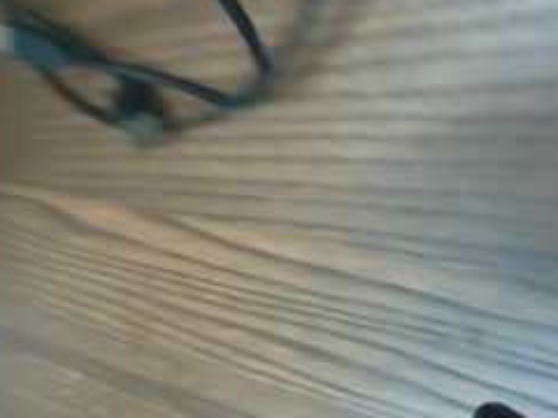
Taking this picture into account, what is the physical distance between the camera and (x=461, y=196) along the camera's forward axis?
0.799 ft

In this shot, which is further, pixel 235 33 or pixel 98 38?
pixel 98 38

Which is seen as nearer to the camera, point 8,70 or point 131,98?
point 131,98

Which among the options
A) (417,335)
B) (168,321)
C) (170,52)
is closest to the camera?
(417,335)

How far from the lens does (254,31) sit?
0.871 feet

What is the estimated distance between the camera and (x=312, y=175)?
10.45 inches

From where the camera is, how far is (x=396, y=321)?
0.858 feet

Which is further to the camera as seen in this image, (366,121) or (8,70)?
(8,70)

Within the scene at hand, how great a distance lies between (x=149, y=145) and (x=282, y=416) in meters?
0.115

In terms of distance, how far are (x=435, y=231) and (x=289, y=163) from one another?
54mm

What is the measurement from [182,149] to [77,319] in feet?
0.328

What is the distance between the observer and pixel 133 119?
298mm

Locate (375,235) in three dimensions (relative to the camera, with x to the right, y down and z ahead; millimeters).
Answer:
(31, 8, 259)

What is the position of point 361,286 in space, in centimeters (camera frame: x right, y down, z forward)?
(2.7, 2.6, 26.5)

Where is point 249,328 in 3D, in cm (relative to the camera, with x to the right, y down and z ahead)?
(-1.2, 4.5, 29.1)

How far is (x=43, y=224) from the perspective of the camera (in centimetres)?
33.4

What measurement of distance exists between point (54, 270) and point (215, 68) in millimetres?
127

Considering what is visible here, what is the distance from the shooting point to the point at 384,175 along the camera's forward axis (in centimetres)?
25.4

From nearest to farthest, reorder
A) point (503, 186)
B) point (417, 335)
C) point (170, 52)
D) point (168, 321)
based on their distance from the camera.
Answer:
point (503, 186)
point (417, 335)
point (170, 52)
point (168, 321)

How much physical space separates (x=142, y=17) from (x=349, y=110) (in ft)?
0.301

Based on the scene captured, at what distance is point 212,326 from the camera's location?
0.298 m

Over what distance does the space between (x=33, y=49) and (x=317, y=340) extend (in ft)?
0.564

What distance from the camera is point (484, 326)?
0.248m
